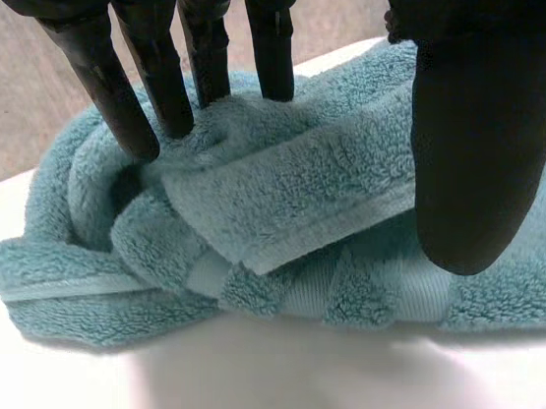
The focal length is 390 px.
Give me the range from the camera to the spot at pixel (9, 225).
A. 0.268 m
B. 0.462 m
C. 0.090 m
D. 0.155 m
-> B.
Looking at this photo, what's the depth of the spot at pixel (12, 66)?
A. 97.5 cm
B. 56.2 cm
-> B.
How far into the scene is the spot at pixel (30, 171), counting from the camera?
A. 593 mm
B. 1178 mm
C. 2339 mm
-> A.
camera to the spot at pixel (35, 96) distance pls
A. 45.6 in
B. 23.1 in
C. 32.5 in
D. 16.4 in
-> B.
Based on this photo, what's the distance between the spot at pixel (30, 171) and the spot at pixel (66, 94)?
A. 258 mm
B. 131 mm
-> B.
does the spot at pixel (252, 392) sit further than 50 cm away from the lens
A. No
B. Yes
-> A.
